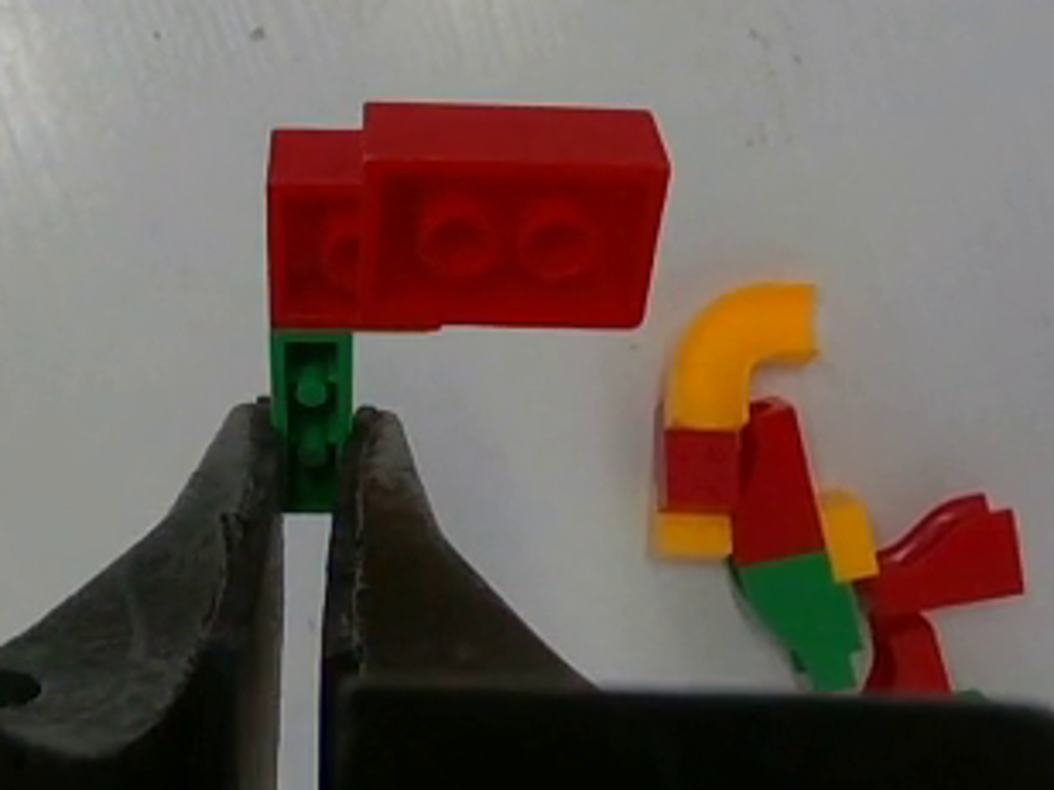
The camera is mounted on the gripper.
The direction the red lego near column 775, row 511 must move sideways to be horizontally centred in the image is left.
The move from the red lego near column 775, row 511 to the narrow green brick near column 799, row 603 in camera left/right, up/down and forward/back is 0.2 inches right, 0.8 inches down and 0.0 inches forward.
